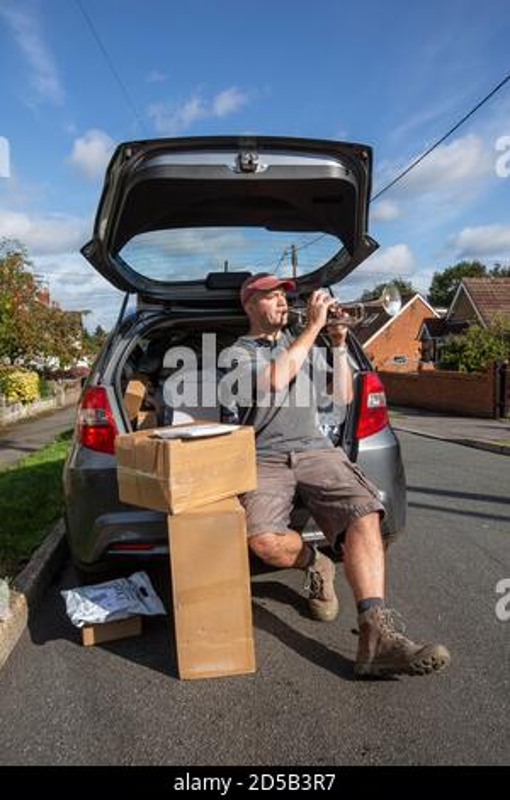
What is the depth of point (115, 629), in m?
3.168
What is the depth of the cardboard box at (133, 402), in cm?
397.3
